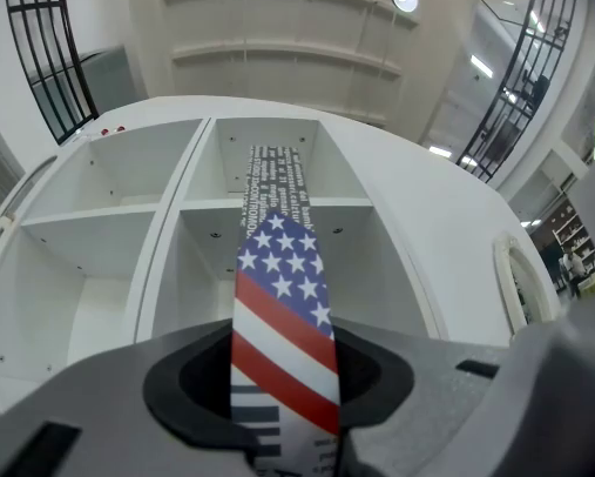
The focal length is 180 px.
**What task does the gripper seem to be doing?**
Placing or removing a shelf item

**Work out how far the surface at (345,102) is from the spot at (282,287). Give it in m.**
5.37 m.

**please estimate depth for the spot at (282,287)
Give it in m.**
0.10 m.

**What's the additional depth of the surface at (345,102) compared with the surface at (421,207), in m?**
3.22 m.

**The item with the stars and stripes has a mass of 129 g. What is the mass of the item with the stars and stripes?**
Its mass is 129 g.

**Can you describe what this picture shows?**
A gripper is at a flat item with stars, red and white stripes and printed text, in front of white cubby shelves in a bright indoor space.

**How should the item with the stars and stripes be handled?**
Grip it gently by its flat sides so that it doesn't bend or get scratched.

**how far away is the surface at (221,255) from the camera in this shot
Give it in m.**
0.28 m.

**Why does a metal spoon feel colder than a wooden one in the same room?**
Metal conducts heat away from your hand faster than wood does.

